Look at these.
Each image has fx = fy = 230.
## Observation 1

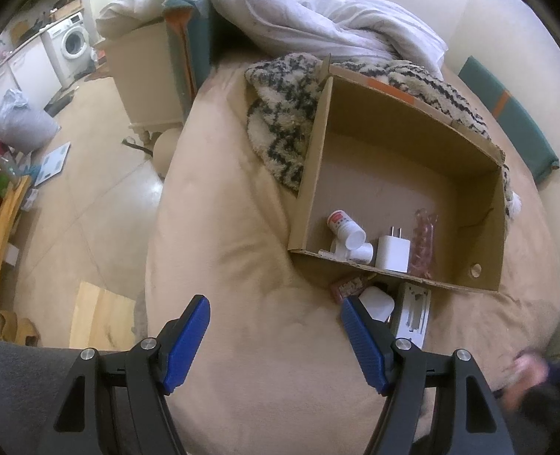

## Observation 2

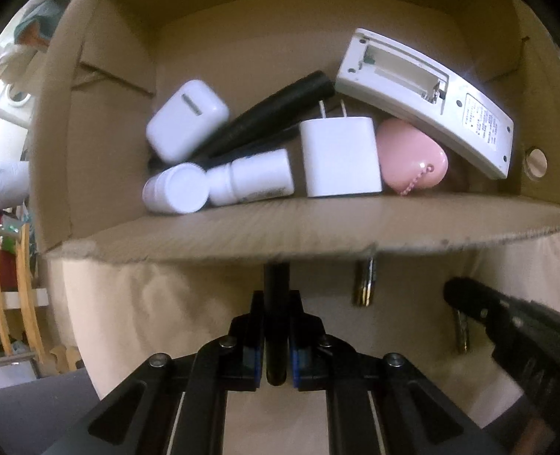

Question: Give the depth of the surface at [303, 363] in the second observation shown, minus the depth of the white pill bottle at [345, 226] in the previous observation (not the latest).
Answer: -17.2 centimeters

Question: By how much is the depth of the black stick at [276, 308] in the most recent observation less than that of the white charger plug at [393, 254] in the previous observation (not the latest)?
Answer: 16.5 centimeters

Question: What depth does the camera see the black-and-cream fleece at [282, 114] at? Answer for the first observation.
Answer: 28.7 centimeters

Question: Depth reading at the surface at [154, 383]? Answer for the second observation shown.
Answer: 4.9 centimeters

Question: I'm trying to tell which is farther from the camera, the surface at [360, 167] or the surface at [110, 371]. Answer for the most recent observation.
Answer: The surface at [110, 371]

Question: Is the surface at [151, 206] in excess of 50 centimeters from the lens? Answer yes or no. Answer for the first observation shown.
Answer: Yes

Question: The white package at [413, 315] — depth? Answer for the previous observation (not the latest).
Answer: 23.1 centimeters

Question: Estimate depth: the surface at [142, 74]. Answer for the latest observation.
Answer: 11.5 centimeters

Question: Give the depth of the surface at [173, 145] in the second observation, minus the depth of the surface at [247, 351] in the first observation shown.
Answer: -8.4 centimeters

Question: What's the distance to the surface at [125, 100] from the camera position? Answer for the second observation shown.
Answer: 10.4 centimeters

